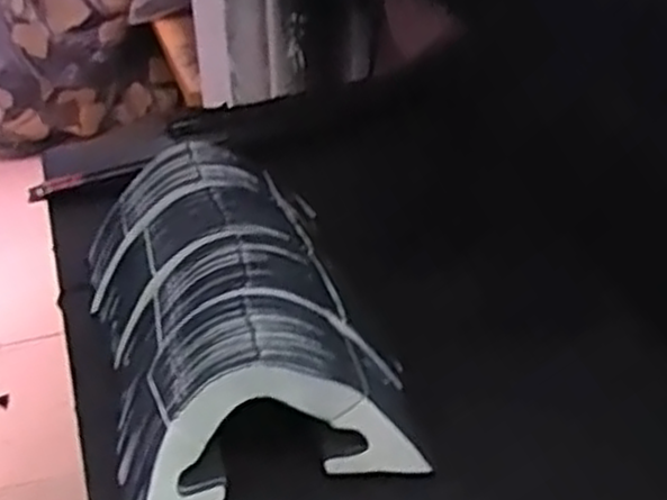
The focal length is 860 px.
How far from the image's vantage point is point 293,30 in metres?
1.62

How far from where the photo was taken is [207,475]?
68.0cm

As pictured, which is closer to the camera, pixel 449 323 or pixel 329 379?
pixel 329 379

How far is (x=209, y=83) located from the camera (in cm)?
233.7

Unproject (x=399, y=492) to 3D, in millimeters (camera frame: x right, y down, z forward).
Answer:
(54, 199, 695)

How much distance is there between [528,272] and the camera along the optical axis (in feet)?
2.93

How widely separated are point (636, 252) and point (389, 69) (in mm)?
650

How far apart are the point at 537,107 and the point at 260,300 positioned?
2.738ft

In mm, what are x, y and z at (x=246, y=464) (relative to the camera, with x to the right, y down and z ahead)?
(-71, 177, 689)

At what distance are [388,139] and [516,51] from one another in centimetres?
22.7

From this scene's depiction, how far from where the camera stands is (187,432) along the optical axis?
26.08 inches

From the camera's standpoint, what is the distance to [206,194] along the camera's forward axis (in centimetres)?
89.3

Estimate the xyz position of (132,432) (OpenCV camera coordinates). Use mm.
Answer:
(-177, 159, 730)

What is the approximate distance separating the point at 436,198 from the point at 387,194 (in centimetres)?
9.3

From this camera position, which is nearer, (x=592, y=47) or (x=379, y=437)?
(x=379, y=437)

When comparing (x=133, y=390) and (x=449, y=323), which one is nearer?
(x=133, y=390)

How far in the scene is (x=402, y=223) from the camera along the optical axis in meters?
1.47

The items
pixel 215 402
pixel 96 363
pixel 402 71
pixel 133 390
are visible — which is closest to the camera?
pixel 215 402

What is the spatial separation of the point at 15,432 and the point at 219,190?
122.3 centimetres

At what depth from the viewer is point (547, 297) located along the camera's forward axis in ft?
2.88

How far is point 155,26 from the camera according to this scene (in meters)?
2.78

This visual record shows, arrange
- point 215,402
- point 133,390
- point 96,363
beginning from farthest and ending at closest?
point 96,363 > point 133,390 > point 215,402

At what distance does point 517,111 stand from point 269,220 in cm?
70.7
